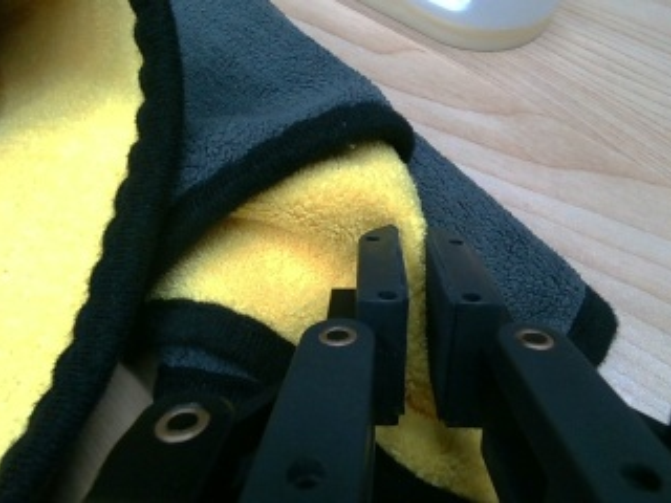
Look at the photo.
Find the distance between the point at [189, 231] and the camera.
10.1cm

Point to the cloth.
[275, 210]

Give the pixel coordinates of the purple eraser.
not in view

